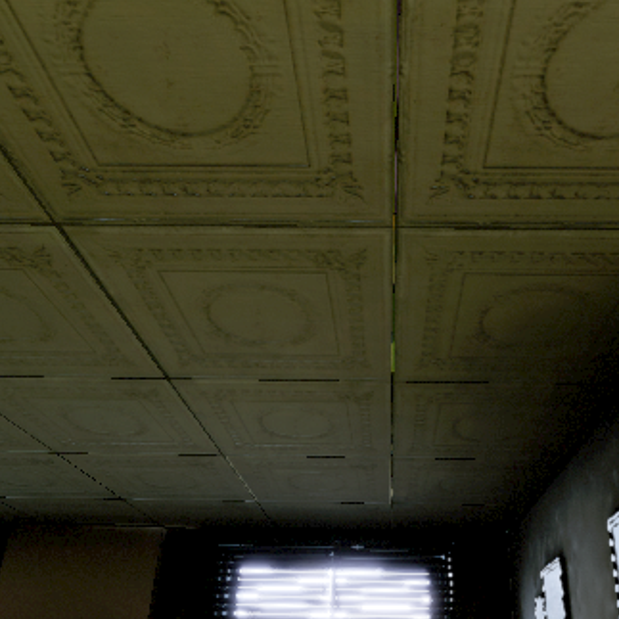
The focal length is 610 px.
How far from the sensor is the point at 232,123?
161 centimetres

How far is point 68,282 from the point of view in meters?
2.25

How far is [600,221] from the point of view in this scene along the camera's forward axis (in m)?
1.74

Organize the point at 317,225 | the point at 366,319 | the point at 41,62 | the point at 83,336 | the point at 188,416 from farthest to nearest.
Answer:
the point at 188,416 > the point at 83,336 > the point at 366,319 > the point at 317,225 > the point at 41,62

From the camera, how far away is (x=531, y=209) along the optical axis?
1738 mm

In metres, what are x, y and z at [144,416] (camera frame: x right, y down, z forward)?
(-0.83, 0.57, 3.20)

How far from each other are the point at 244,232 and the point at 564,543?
274cm

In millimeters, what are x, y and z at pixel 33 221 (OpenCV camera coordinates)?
(-793, -232, 1993)

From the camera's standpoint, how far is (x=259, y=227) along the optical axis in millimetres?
1915

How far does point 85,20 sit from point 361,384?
1703 mm

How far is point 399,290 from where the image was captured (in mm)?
2107

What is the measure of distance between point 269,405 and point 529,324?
1.33m

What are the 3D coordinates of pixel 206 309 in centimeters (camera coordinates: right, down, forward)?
(-36, 2, 231)

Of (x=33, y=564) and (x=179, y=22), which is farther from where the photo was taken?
(x=33, y=564)

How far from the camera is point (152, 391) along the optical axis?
2942mm

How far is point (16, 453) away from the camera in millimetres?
3815

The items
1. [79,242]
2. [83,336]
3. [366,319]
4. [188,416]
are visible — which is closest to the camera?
[79,242]

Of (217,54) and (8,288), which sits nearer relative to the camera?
(217,54)

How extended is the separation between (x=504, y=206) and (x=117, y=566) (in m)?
4.68

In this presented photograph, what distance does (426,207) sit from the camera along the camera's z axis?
1.78 meters

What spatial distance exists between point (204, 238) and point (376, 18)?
86 cm

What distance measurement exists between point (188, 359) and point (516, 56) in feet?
5.72

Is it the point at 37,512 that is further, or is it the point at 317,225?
the point at 37,512
